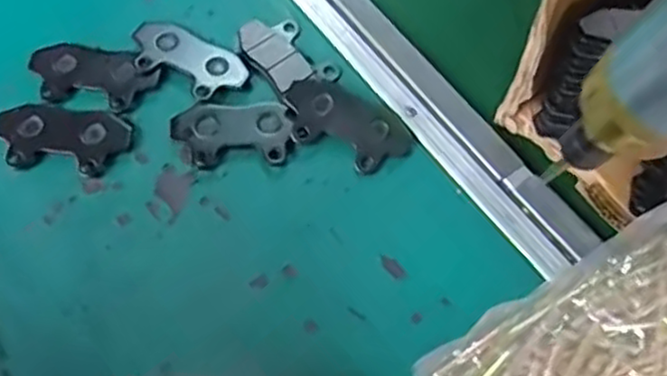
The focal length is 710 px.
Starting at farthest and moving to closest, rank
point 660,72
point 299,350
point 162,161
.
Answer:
point 162,161 > point 299,350 > point 660,72

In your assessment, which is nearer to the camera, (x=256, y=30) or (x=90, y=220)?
(x=90, y=220)

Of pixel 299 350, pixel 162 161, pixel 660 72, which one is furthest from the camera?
pixel 162 161

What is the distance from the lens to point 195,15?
17.20 inches

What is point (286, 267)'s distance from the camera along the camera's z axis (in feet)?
1.23

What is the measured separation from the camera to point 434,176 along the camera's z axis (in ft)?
1.31

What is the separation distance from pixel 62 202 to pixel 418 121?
0.20 m

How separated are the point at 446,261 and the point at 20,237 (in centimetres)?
22.6

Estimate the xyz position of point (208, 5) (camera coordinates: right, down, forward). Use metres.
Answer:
(-0.078, -0.114, 0.441)

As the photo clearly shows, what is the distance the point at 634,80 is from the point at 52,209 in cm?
29.7

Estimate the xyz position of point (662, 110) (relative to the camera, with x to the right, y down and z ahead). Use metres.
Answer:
(0.101, -0.024, 0.216)

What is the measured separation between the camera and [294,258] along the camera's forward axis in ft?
1.24

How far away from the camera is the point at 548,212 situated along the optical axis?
38.9 cm

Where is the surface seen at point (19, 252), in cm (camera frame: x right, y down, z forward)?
(-16.5, 3.4, 37.0)

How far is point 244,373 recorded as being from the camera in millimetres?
348

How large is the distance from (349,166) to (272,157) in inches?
1.72

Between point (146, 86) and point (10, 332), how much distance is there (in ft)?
0.51

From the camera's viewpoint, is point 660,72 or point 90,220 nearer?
point 660,72

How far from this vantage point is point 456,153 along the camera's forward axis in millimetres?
408

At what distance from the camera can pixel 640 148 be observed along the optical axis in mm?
232

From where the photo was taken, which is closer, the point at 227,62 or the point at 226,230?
the point at 226,230

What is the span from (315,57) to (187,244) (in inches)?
5.50

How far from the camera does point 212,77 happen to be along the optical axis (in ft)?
1.37
